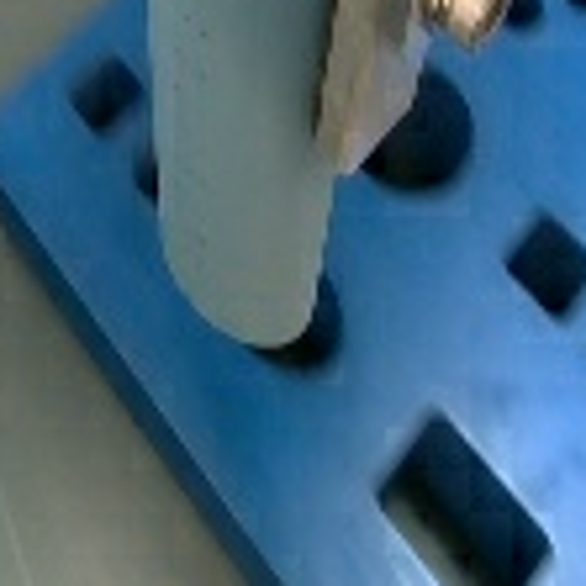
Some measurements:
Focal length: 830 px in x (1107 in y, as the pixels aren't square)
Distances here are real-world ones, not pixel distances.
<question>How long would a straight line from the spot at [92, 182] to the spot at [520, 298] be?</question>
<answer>13.9 centimetres</answer>
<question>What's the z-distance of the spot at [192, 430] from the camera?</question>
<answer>24.4 centimetres</answer>
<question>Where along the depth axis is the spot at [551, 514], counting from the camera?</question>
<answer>24.2 centimetres</answer>
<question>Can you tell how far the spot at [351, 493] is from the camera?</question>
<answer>24.1 centimetres</answer>
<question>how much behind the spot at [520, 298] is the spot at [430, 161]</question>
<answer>5.7 centimetres</answer>
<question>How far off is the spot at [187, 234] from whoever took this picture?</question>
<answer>16.8 centimetres</answer>
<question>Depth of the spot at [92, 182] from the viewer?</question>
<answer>27.1 centimetres</answer>
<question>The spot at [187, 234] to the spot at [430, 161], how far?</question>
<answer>17.2 centimetres</answer>
